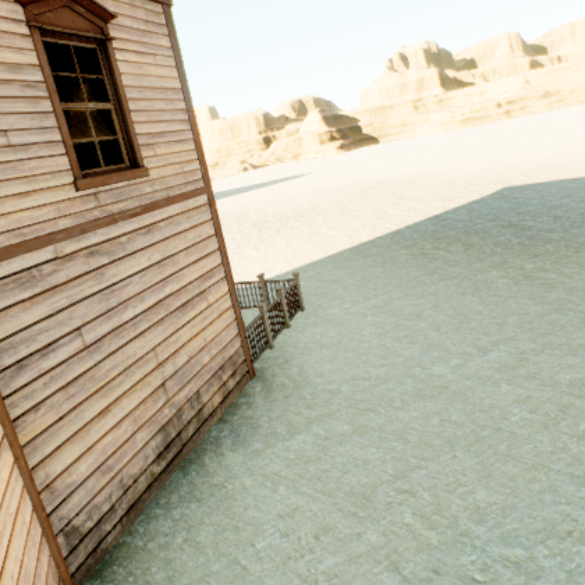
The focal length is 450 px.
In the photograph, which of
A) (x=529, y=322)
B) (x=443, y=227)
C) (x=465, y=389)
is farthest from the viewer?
(x=443, y=227)

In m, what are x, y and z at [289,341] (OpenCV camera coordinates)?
(-0.10, 1.04, 9.89)

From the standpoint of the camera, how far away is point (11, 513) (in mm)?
3853

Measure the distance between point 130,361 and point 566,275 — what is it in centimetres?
972

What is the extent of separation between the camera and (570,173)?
72.3 feet

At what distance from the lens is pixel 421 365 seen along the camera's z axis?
8.02 m

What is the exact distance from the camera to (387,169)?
135 ft

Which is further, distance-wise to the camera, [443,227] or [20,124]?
[443,227]

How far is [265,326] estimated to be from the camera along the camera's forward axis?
31.3 feet

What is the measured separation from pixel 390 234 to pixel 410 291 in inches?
251

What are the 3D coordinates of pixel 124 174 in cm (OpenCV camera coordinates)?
(-221, -156, 563)

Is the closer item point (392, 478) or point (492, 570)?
point (492, 570)

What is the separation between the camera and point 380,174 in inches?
1486

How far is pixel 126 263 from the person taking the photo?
5.72 metres

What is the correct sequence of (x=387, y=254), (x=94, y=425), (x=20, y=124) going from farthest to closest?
(x=387, y=254), (x=94, y=425), (x=20, y=124)

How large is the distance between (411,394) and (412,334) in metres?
2.10

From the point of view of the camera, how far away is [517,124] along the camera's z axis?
65925mm

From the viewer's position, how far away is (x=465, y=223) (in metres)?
16.7

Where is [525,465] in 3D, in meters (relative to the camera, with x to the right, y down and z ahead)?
(2.71, 1.99, 5.56)

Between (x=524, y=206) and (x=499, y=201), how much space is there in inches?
73.3

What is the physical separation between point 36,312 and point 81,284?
2.08 feet

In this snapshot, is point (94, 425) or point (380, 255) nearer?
point (94, 425)

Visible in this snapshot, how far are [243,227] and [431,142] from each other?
4980 cm
